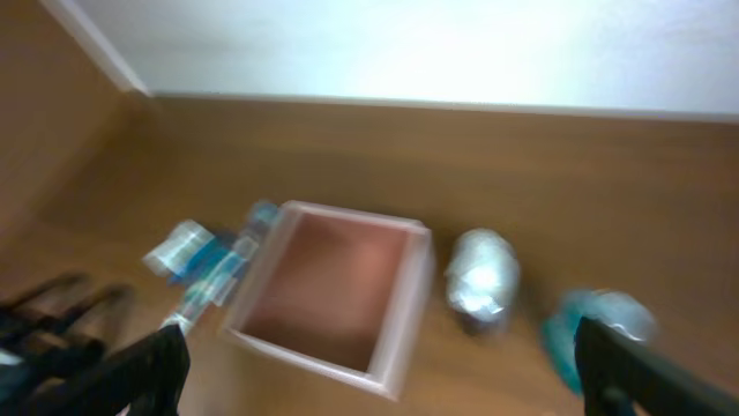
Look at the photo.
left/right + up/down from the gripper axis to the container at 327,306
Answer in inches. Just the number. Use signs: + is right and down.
(-2, 11)

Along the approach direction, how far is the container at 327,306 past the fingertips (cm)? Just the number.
35

